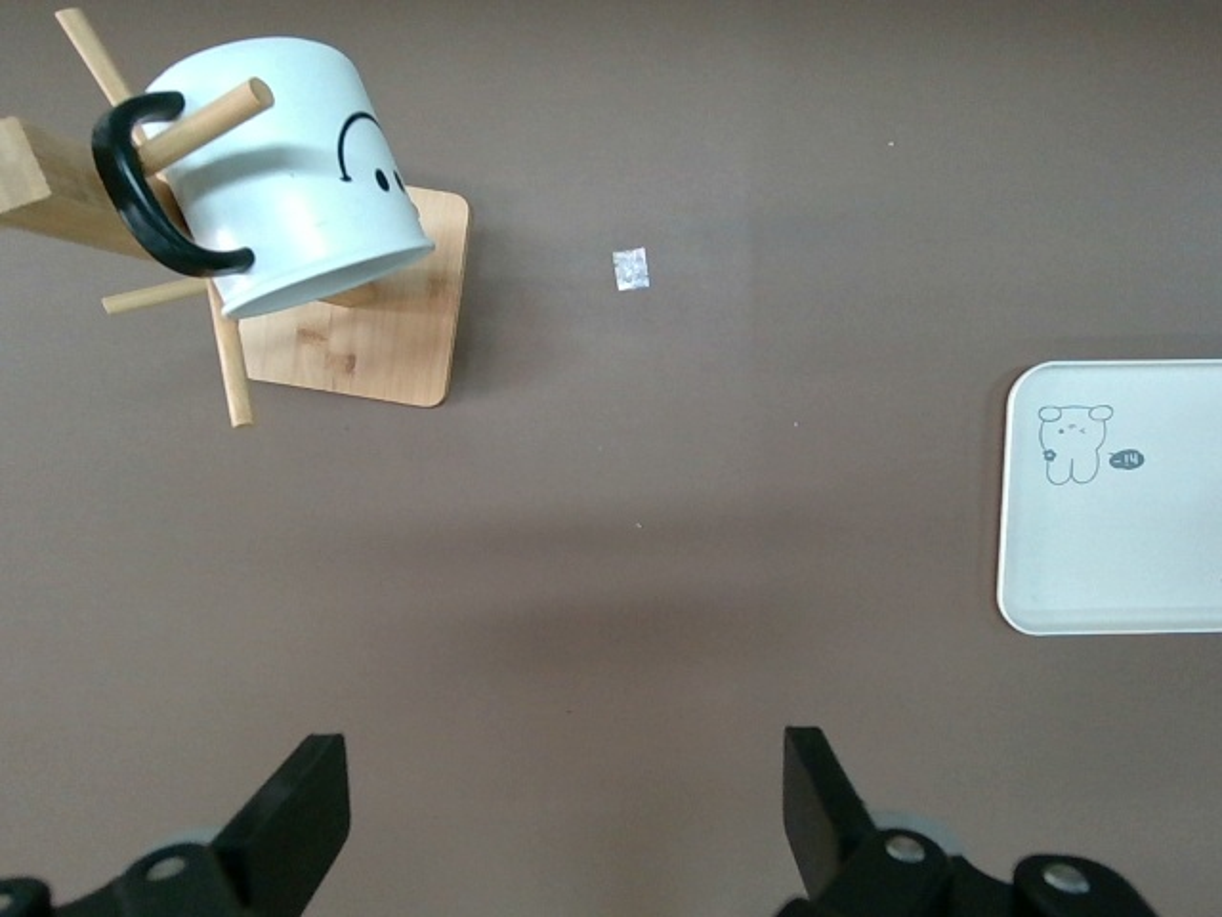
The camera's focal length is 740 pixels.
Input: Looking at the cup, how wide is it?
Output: 4.1 inches
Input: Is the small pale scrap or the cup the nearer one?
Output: the cup
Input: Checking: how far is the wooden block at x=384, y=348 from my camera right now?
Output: 22.0 inches
